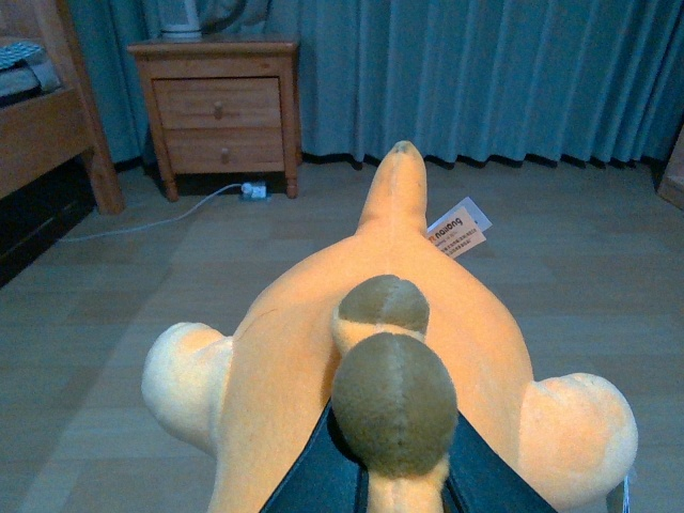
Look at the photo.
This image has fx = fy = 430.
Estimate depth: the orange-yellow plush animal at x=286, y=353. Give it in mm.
129
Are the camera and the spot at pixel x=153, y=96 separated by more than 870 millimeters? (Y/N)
Y.
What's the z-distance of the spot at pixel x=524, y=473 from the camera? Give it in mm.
140
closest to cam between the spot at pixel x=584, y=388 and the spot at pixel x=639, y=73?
spot at pixel x=584, y=388
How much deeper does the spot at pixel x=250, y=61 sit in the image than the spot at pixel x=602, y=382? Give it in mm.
1127
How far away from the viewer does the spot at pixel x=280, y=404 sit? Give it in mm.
116
